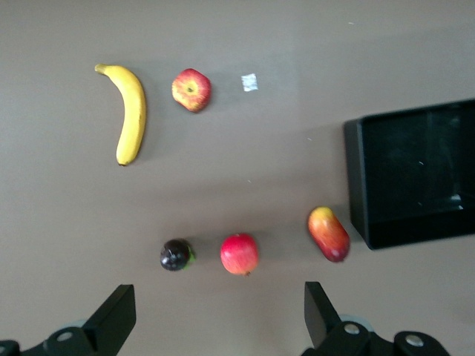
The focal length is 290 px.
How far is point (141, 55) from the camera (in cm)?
53.5
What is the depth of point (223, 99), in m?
0.553
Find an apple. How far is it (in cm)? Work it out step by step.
Position in the image: (190, 85)
Edge pixels: (175, 77), (208, 101)
Apparent span = √((208 − 175)² + (101 − 77)²) = 41 px
True span ≈ 6.7 cm
Distance from the camera = focal length × true span / apparent span = 290 × 6.7 / 41 = 47.4 cm
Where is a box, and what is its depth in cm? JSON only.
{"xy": [411, 157], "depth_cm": 57.8}
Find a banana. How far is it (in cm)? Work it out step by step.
Position in the image: (124, 79)
Edge pixels: (115, 65), (137, 154)
Apparent span = √((137 − 115)² + (154 − 65)²) = 92 px
True span ≈ 16.7 cm
Distance from the camera = focal length × true span / apparent span = 290 × 16.7 / 92 = 52.6 cm
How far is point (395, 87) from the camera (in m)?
0.551
